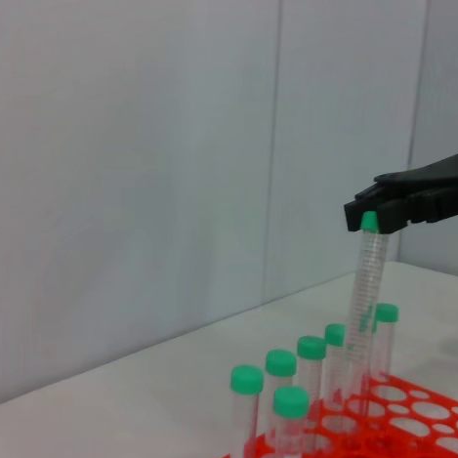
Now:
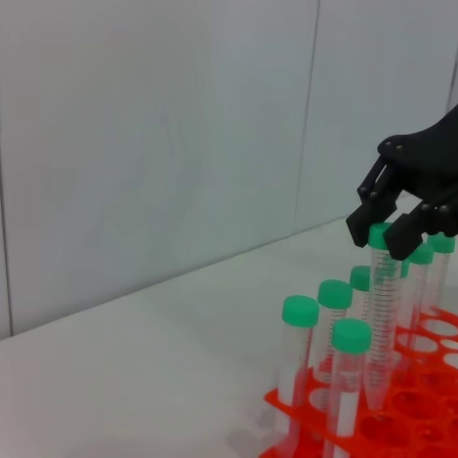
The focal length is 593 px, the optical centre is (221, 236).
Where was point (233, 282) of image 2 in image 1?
[201, 352]
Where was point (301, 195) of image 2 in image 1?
[268, 266]
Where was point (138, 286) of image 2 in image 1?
[108, 358]
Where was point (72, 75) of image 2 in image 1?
[45, 164]
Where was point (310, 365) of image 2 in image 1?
[260, 432]
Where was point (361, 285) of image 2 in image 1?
[307, 354]
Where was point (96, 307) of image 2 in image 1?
[66, 380]
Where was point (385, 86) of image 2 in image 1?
[344, 164]
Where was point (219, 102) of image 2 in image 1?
[185, 182]
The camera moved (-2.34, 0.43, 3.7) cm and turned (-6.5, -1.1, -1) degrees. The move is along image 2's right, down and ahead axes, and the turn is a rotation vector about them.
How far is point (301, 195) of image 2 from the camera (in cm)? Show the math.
Match in image 1: (268, 266)
Lens distortion: small
Corrected for the turn = (268, 266) rotated by (6.5, 1.1, 1) degrees = (280, 200)
Parallax in x = 280 - 301 = -21 px
Pixels from centre = 280 - 221 = 59 px
Depth = (focal length * move right - pixels from centre * move ahead) / parallax = (593 * (-2.34) - 59 * 3.7) / (-21) = (-1387.62 - 218.3) / (-21) = -1605.92 / (-21) = 76.5 cm
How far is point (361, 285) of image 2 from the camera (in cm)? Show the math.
Match in image 1: (307, 354)
Lens distortion: small
Corrected for the turn = (307, 354) rotated by (6.5, 1.1, 1) degrees = (316, 287)
Parallax in x = 316 - 361 = -45 px
Pixels from centre = 316 - 221 = 95 px
Depth = (focal length * move right - pixels from centre * move ahead) / parallax = (593 * (-2.34) - 95 * 3.7) / (-45) = (-1387.62 - 351.5) / (-45) = -1739.12 / (-45) = 38.6 cm
